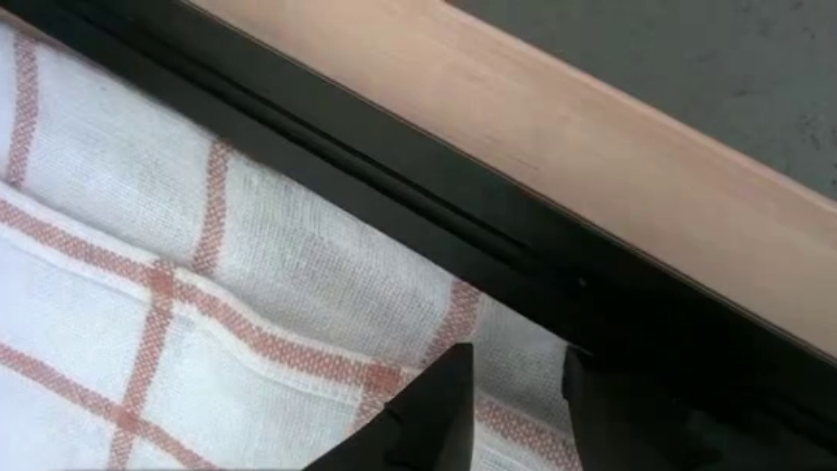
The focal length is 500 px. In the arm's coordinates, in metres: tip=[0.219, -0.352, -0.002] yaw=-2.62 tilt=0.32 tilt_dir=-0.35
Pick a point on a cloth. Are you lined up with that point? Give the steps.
Cloth: at (213, 320)
Spot straight below the gripper: (525, 366)
Error right in the picture ~ -0.075 m
Error up in the picture ~ 0.008 m
Picture right, in the arm's axes = (cos(yaw), sin(yaw)) = (cos(-2.62), sin(-2.62)) = (-0.867, -0.498)
Picture up, in the arm's axes = (-sin(yaw), cos(yaw)) = (0.498, -0.867)
Move = error right * picture right + error up * picture up = -0.075 * (-0.867, -0.498) + 0.008 * (0.498, -0.867) = (0.069, 0.030) m
Goal = tip + move = (0.219, -0.352) + (0.069, 0.030) = (0.288, -0.322) m
Distance to move = sqrt(0.069**2 + 0.030**2) = 0.075 m
Lined up (within 0.02 m)? 0.075 >= 0.02, so no
